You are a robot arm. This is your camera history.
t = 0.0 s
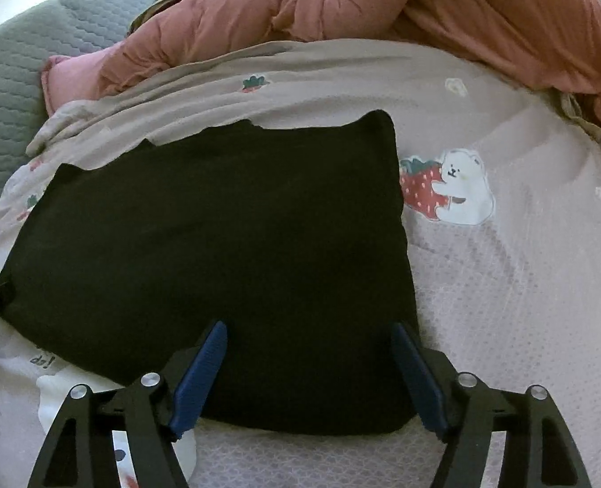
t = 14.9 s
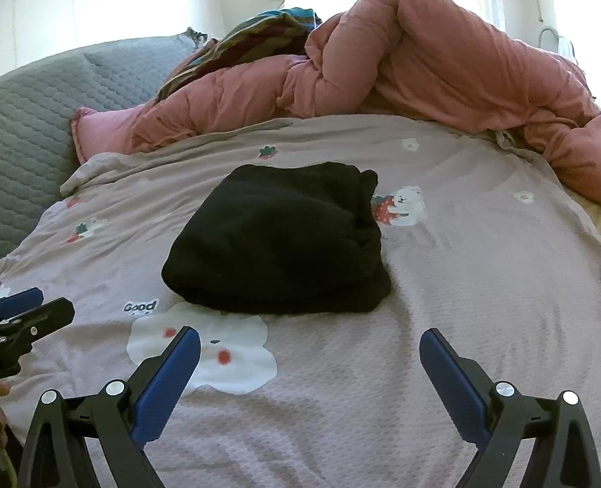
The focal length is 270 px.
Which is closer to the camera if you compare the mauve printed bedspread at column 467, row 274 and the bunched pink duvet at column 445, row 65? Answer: The nearer one is the mauve printed bedspread.
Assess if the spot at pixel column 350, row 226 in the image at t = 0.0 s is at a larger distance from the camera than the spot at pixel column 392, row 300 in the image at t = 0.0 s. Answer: yes
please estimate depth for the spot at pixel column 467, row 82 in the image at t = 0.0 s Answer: I'd say 11.3 inches.
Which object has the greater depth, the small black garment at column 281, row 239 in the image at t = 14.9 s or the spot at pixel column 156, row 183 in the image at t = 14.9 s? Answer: It would be the spot at pixel column 156, row 183 in the image at t = 14.9 s.
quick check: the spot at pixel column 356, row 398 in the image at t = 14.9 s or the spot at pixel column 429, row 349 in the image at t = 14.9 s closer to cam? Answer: Pretty sure it's the spot at pixel column 429, row 349 in the image at t = 14.9 s.
